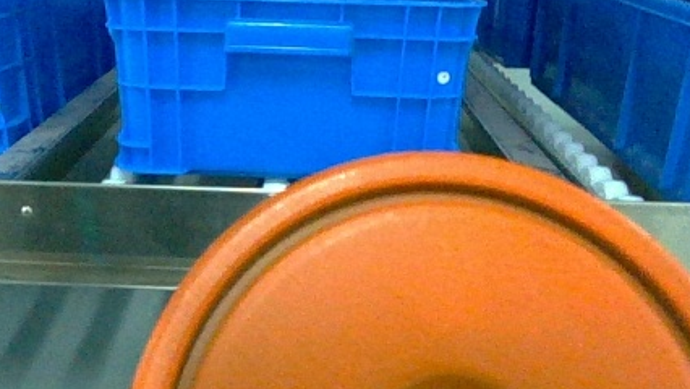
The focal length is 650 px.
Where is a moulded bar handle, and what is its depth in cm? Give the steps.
Pixel: (250, 36)
Endpoints: (225, 35), (351, 40)
Size in pixels = √((351 - 225)² + (40 - 35)²) = 126 px
Real size ≈ 10.3 cm
Distance = focal length × real size / size in pixels = 650 × 10.3 / 126 = 53.1 cm
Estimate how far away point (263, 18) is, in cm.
53.6
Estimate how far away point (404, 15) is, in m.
0.533
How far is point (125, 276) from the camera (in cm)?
57.6
